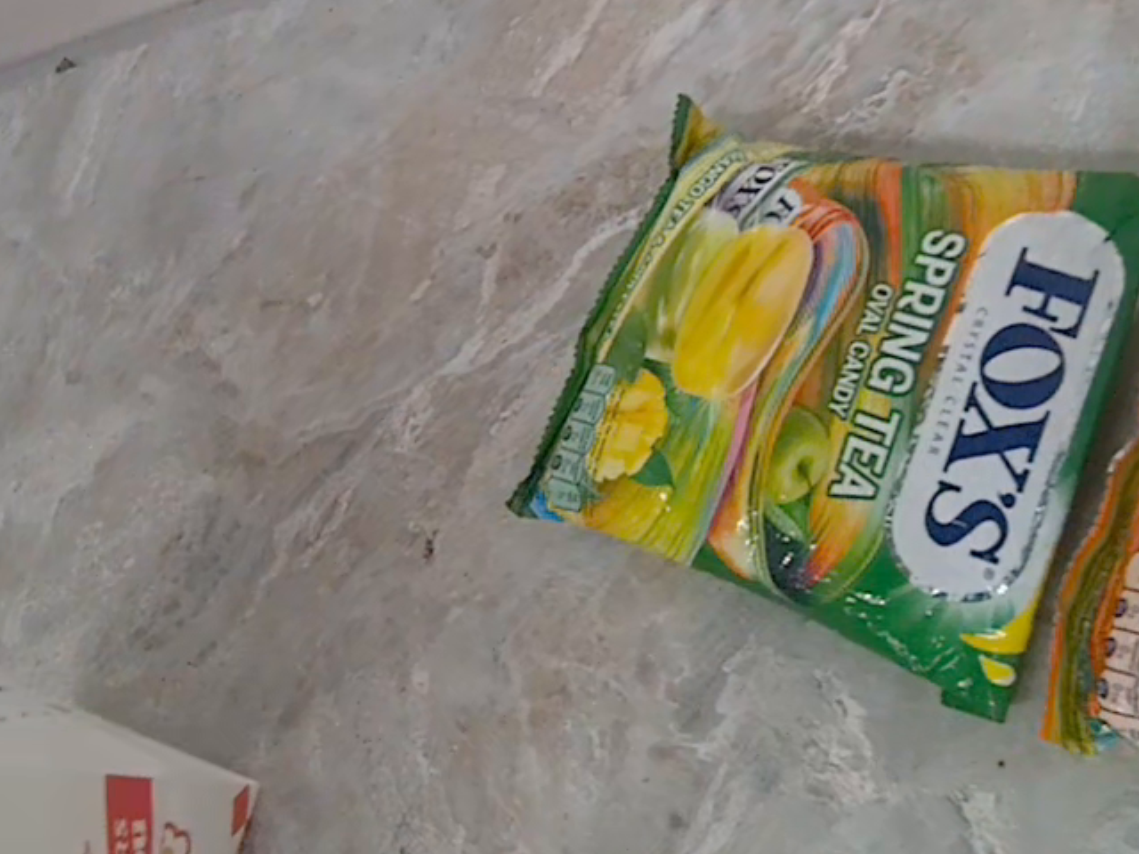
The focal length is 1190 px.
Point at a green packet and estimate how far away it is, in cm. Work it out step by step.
Location: (856, 324)
Opposite edges: (606, 281), (1084, 450)
Size in pixels = √((1084 − 606)² + (450 − 281)²) = 507 px
Physical size ≈ 13.9 cm
Distance from the camera = focal length × physical size ÷ size in pixels = 1190 × 13.9 ÷ 507 = 32.6 cm
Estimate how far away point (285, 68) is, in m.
0.560
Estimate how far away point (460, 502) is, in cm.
40.3
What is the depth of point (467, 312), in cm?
43.6
